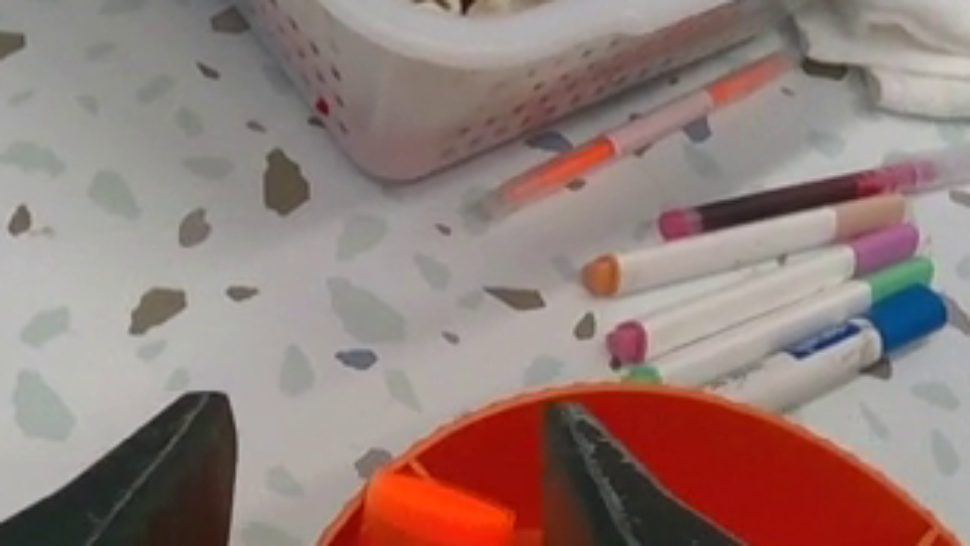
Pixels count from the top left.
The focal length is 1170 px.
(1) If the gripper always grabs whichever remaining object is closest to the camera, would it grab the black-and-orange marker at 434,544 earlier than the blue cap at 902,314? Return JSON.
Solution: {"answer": "yes"}
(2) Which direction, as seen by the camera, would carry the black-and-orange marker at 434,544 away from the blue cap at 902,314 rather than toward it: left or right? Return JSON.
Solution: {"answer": "left"}
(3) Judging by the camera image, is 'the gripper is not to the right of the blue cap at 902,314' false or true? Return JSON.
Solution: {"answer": "true"}
